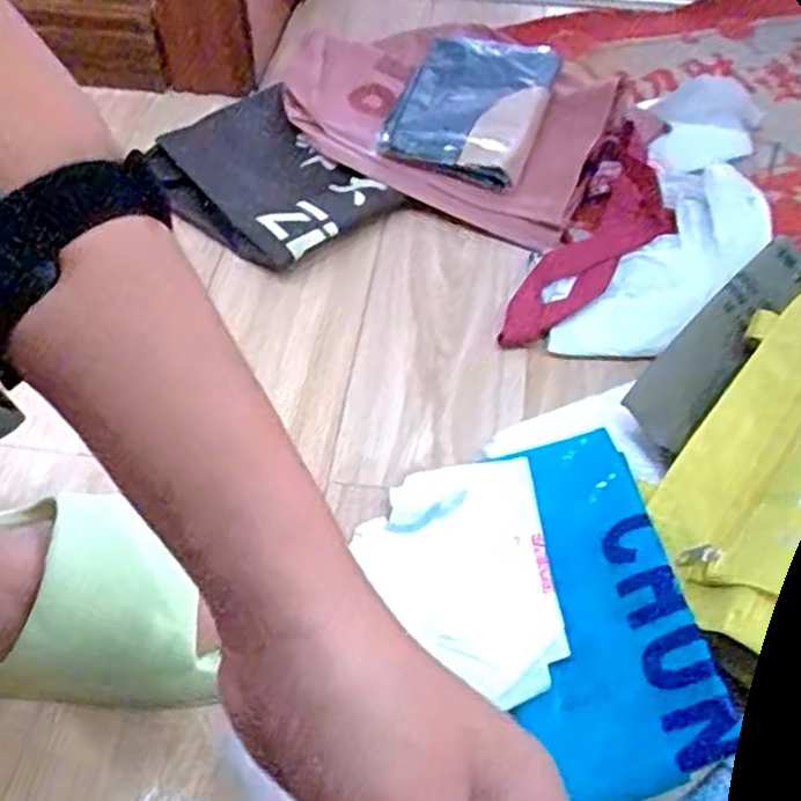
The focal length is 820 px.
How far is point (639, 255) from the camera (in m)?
0.656
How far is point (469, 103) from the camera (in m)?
0.736
